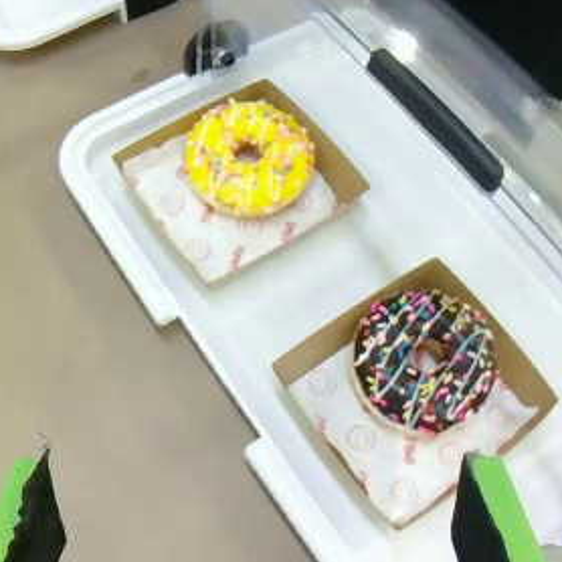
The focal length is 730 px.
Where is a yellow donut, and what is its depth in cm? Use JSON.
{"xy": [251, 158], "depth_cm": 52.5}
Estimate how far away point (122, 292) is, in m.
0.508
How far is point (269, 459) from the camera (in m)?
0.431
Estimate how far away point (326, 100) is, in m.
0.587
